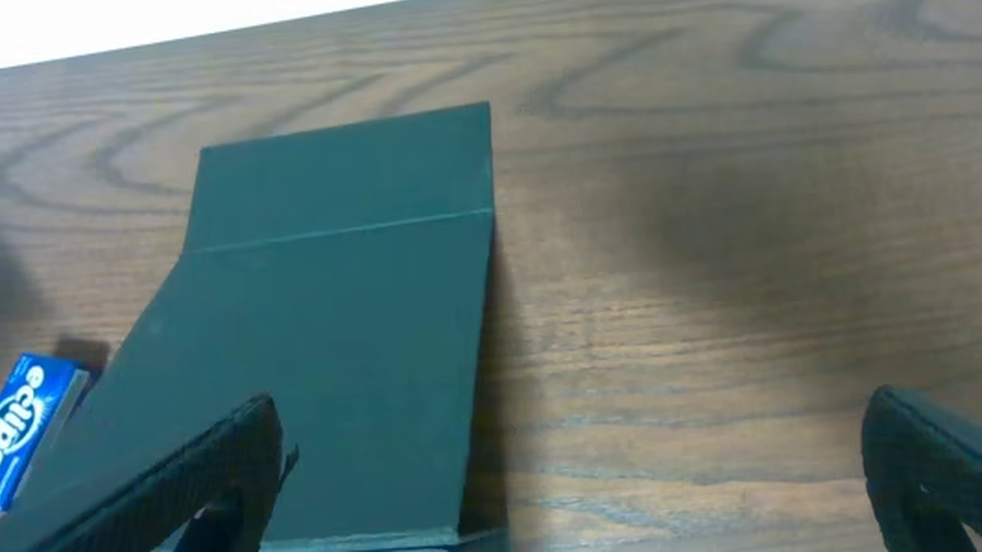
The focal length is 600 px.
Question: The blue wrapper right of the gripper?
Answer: no

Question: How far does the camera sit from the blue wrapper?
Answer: Approximately 0.327 m.

